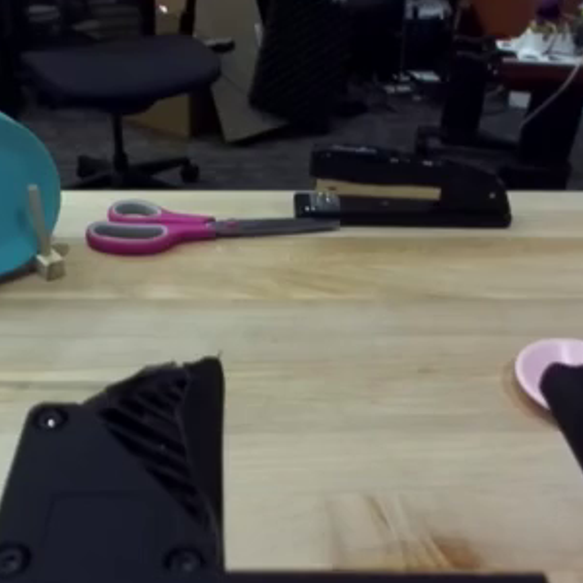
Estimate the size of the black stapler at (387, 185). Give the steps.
True size: about 16.2 cm
Edges: (316, 183), (504, 189)
Apparent size = sqrt((504 - 316)^2 + (189 - 183)^2) = 188 px
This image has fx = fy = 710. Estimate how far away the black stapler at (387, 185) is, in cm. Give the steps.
Depth = focal length * true size / apparent size = 710 * 16.2 / 188 = 61.2 cm
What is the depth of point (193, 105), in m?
2.93
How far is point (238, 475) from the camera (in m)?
0.38
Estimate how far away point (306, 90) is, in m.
2.95
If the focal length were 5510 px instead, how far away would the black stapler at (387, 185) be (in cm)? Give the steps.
Depth = focal length * true size / apparent size = 5510 * 16.2 / 188 = 474.8 cm
